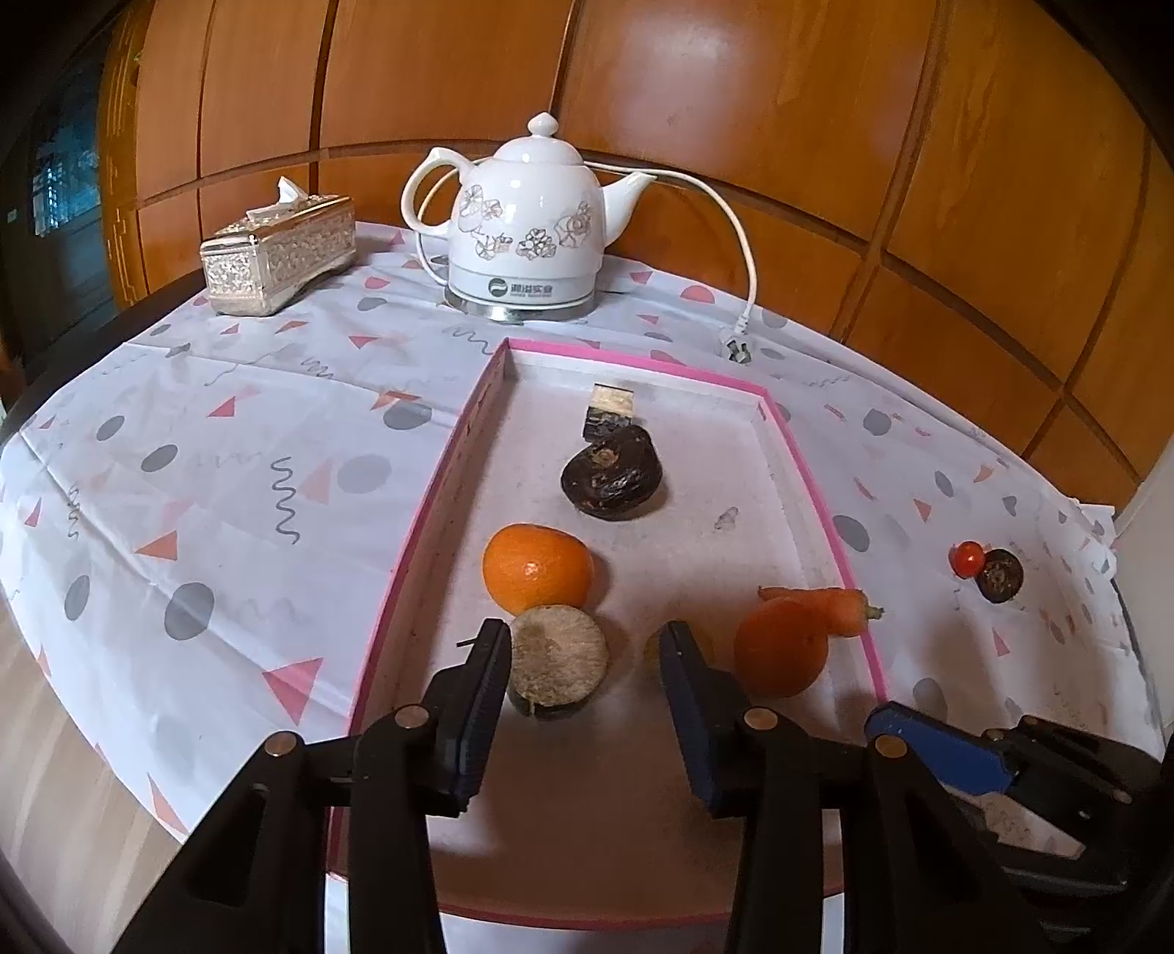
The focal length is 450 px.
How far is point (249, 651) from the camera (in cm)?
13.6
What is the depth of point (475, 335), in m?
0.334
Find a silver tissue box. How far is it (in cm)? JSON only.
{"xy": [279, 254], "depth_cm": 32.1}
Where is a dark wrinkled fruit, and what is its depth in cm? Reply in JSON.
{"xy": [613, 474], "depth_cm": 20.2}
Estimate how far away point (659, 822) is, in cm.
12.5
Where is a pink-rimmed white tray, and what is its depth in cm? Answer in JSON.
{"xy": [722, 477], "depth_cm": 25.8}
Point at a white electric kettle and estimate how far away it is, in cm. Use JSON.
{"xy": [530, 228], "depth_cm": 31.3}
